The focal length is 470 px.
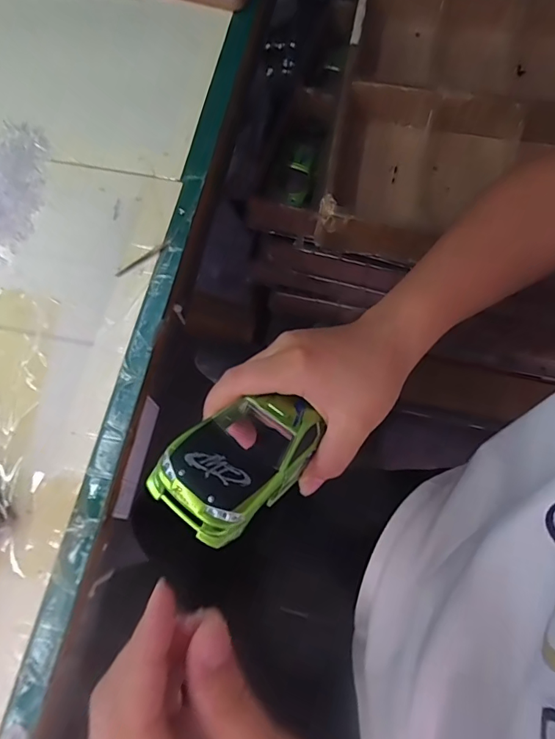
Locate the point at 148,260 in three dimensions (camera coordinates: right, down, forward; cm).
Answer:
(-8.9, -7.6, 31.9)

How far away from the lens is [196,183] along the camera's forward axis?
1.098ft

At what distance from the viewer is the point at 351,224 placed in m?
0.380

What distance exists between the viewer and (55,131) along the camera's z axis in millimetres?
346

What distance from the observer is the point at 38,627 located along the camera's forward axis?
0.844 ft

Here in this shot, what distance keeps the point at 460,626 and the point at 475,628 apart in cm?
1.5

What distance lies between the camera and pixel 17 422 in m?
0.288

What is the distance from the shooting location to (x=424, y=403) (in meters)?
0.895

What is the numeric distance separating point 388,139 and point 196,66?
0.631 ft

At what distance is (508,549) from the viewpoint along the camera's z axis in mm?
297

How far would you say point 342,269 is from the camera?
1.635 ft

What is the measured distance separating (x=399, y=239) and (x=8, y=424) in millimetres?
315

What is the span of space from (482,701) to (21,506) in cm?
28.4

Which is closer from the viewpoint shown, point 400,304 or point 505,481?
point 400,304

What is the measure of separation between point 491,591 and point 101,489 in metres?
0.244

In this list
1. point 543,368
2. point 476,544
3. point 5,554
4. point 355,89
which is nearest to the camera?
point 5,554

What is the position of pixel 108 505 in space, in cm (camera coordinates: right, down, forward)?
(-9.8, 7.8, 27.7)

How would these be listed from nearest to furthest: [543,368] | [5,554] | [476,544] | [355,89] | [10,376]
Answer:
1. [5,554]
2. [10,376]
3. [476,544]
4. [355,89]
5. [543,368]

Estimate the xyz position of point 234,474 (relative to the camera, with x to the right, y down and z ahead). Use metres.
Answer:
(-0.020, 0.048, 0.222)

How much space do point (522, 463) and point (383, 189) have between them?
0.265m

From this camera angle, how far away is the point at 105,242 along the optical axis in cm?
32.2

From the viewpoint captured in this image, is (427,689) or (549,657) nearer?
(549,657)
